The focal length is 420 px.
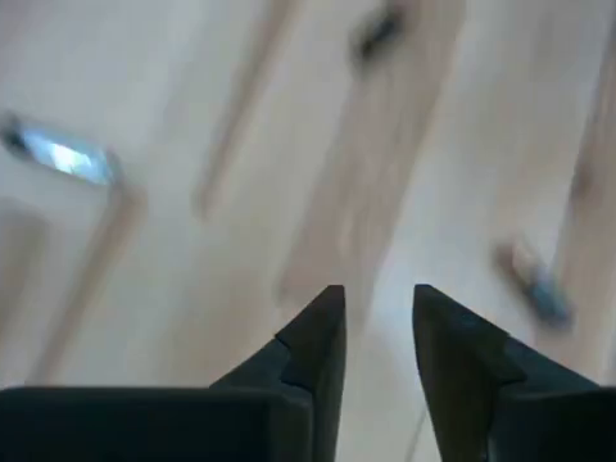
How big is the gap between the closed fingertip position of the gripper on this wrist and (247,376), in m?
0.05

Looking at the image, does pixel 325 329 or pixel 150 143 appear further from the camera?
pixel 150 143

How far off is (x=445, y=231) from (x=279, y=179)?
0.295ft

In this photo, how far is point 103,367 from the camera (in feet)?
0.63

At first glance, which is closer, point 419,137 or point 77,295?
point 77,295

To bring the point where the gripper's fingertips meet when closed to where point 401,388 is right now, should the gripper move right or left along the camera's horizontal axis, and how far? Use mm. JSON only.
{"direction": "right", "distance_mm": 27}

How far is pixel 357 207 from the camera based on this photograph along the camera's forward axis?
0.693 ft

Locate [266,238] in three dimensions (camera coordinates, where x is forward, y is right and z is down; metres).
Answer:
(0.206, -0.020, 0.003)

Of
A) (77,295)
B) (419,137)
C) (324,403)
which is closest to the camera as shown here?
(324,403)

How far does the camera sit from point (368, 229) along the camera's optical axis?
0.688 feet

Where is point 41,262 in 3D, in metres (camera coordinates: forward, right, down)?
(0.198, -0.122, 0.014)

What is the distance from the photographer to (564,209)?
21.7 cm

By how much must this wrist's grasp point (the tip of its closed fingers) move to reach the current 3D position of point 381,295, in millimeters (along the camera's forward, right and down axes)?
(97, 18, 13)

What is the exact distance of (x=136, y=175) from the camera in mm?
207

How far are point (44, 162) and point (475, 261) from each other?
0.22m

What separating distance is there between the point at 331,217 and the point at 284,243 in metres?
0.03

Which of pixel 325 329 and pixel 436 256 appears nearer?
pixel 325 329

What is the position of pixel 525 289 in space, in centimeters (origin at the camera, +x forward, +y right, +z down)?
(20.9, 11.4, 3.1)

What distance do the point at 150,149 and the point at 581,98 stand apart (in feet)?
0.78

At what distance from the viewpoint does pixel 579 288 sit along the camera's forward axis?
211 millimetres

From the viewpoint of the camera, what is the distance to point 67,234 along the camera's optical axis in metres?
0.20

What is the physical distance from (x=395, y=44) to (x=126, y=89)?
143 millimetres

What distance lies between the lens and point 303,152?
0.702 ft

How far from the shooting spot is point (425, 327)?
0.291 feet

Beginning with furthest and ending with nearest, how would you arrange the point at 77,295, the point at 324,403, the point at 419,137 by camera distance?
the point at 419,137 > the point at 77,295 > the point at 324,403

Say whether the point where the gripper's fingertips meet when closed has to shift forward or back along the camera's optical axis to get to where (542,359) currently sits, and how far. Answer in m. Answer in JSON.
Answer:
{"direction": "back", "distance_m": 0.044}

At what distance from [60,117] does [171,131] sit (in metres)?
0.05
